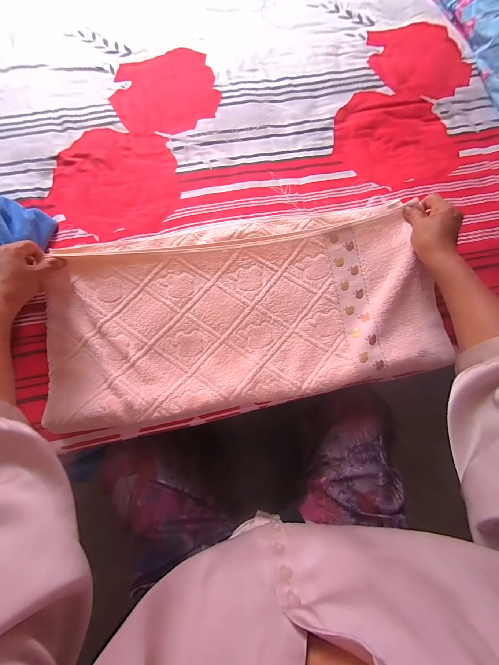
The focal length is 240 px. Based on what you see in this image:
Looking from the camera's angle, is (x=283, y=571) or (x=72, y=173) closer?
(x=283, y=571)

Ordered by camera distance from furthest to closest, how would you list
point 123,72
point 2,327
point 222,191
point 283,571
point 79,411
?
point 123,72
point 222,191
point 79,411
point 2,327
point 283,571

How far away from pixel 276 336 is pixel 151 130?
1.712 feet

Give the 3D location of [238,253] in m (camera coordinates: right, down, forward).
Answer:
(-0.019, -0.142, 0.438)

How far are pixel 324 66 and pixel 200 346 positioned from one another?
28.24 inches

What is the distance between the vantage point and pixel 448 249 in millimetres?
380

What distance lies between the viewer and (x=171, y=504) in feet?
1.346

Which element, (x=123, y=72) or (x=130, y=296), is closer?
(x=130, y=296)

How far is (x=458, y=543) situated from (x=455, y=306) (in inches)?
11.59

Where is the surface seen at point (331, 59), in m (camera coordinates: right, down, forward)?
(0.194, -0.646, 0.575)

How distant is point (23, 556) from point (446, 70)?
1.083 metres

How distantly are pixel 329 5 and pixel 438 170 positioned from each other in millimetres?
542

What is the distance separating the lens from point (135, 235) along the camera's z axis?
0.482 metres

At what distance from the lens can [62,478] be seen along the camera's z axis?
25.6cm

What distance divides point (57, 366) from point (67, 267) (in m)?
0.172

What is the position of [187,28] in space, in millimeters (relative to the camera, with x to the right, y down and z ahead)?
(-153, -754, 602)

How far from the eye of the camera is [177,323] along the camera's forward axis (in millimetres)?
426

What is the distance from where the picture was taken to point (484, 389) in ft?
0.962

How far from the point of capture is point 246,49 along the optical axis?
1.908ft

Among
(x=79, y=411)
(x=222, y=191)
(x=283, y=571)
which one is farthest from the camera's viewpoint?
(x=222, y=191)

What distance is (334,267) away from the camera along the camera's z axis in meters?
0.449

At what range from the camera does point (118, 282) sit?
0.427 meters
